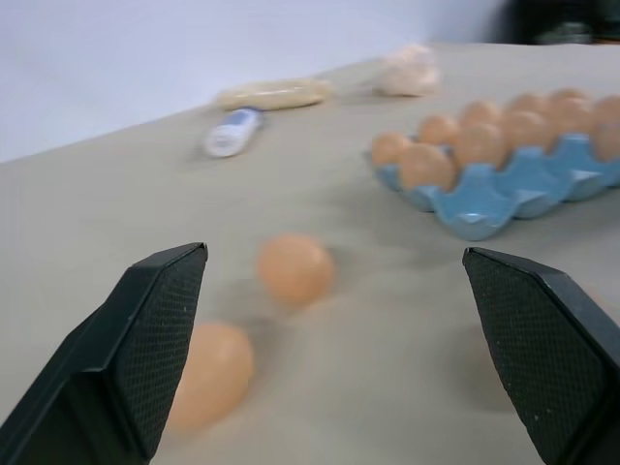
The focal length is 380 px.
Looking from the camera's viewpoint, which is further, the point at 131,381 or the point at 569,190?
the point at 569,190

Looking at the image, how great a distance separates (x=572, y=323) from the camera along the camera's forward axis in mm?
64

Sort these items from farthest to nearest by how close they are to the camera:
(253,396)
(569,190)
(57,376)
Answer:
(569,190) > (253,396) > (57,376)

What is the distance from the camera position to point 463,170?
0.29 metres

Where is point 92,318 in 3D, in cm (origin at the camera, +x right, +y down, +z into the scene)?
(-3.7, 1.4, 6.5)

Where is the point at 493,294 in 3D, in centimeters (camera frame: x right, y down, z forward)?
(4.3, 1.4, 8.8)

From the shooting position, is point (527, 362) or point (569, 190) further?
point (569, 190)

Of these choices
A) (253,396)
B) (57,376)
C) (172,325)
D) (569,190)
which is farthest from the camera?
(569,190)

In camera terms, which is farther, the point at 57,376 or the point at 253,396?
the point at 253,396

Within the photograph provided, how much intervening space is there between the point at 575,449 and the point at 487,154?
0.844 ft

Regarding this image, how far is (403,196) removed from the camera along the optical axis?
330mm

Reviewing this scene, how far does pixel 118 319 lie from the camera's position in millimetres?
64

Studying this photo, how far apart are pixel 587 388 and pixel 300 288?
6.38 inches

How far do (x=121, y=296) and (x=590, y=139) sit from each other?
1.137ft

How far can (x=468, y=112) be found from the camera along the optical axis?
0.34 meters

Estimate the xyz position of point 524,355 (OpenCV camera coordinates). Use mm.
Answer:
(43, 24, 75)

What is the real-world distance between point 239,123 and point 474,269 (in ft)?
1.49

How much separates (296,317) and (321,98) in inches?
19.39

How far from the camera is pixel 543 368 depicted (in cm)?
7.0

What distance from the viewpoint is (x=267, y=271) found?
0.687 ft

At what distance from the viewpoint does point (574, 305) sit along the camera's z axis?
67mm

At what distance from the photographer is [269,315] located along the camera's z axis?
22.2 centimetres
